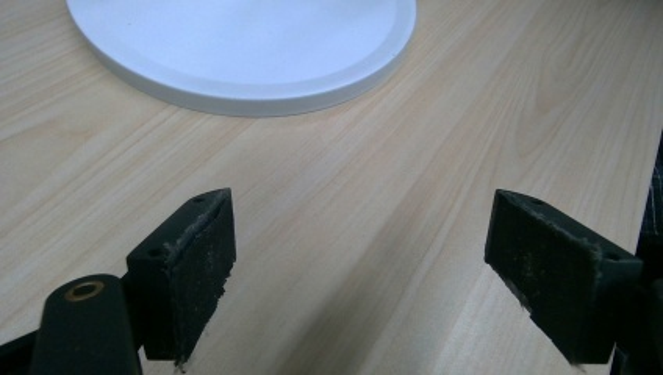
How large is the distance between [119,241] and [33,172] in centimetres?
5.1

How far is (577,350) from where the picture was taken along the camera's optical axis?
0.198 ft

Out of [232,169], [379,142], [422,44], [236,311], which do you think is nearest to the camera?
[236,311]

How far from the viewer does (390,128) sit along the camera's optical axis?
0.602ft

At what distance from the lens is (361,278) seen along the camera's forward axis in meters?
0.141

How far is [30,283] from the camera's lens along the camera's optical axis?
123 mm

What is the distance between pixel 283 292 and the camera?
0.440 feet

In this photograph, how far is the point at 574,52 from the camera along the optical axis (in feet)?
0.796

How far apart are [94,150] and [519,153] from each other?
0.703 feet

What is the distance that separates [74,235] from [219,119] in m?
0.079

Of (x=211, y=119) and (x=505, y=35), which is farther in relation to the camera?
(x=505, y=35)

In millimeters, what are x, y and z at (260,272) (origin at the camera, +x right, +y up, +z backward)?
(-29, -34, -137)

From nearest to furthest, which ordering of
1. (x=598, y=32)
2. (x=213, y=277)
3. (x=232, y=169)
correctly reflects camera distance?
(x=213, y=277) < (x=232, y=169) < (x=598, y=32)

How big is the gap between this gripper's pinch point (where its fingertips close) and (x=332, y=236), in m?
0.039

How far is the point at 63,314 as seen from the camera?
5.6cm

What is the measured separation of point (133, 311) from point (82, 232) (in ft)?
0.300

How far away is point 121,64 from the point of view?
0.165 m

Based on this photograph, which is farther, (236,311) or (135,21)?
(135,21)

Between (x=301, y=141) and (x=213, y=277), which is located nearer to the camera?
(x=213, y=277)

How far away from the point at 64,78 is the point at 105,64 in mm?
20

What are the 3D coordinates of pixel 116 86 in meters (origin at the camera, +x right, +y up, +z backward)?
(-0.109, 0.051, -0.170)

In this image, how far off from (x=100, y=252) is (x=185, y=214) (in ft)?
0.255

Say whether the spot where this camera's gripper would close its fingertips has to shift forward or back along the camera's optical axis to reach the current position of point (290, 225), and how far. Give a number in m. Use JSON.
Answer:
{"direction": "forward", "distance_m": 0.035}

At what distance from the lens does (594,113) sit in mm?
214

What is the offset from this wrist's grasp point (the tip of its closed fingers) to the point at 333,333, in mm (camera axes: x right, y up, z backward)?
(-9, -48, -16)

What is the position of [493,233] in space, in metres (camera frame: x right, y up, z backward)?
(0.039, -0.011, -0.082)

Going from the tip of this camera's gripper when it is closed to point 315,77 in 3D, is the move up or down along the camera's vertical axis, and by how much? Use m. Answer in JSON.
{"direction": "up", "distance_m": 0.066}
